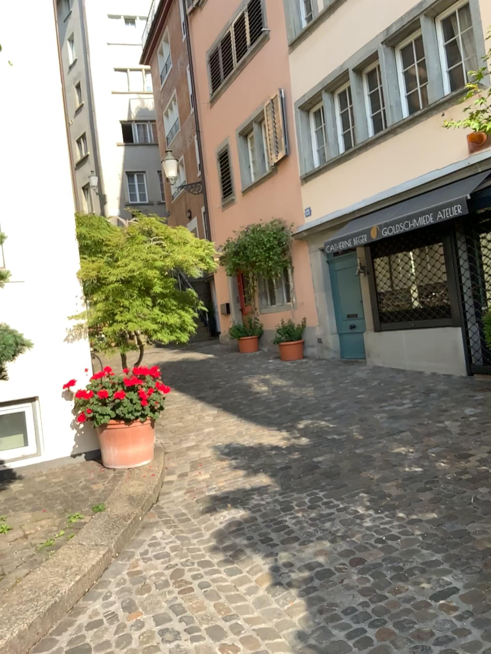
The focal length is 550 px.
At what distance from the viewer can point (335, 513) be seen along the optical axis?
137 inches

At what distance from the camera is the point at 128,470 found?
4.78 metres

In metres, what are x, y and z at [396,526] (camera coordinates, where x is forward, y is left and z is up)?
(3.21, -0.88, -1.18)

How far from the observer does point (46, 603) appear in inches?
101

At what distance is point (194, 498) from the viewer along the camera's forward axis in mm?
4012

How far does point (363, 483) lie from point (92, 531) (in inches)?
74.1

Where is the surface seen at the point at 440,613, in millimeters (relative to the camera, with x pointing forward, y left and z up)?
(2344, -825, -1230)

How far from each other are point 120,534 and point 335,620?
157 centimetres

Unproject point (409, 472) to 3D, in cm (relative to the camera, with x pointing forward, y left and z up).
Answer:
(403, -119, -108)

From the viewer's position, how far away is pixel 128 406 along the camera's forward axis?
15.4 feet

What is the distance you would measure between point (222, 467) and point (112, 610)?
2080 millimetres

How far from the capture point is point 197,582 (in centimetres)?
282

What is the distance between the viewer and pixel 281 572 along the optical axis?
9.32 feet

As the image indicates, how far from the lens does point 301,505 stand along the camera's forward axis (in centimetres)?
366

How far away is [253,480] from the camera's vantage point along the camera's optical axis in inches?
168
